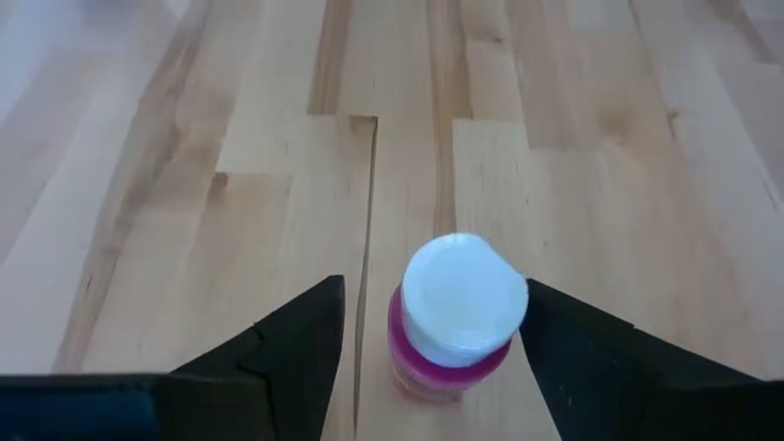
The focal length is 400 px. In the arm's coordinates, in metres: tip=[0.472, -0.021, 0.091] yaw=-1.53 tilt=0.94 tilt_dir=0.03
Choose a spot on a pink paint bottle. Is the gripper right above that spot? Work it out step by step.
Pink paint bottle: at (450, 321)
Where the gripper would land: (432, 293)
Gap right in the picture ≈ 0.001 m
Gap up in the picture ≈ -0.017 m
Picture right, in the arm's axes = (cos(yaw), sin(yaw)) = (cos(-1.53), sin(-1.53)) = (0.041, -0.999)
Picture up, in the arm's axes = (-sin(yaw), cos(yaw)) = (0.999, 0.041)
Move = gap right · picture right + gap up · picture up = 0.001 · (0.041, -0.999) + (-0.017) · (0.999, 0.041) = (-0.017, -0.002) m
New position = tip + move = (0.472, -0.021) + (-0.017, -0.002) = (0.455, -0.023) m
Length of the move = √((-0.017)² + (-0.002)²) = 0.017 m
Lined up (within 0.02 m)? 0.017 < 0.02, so yes
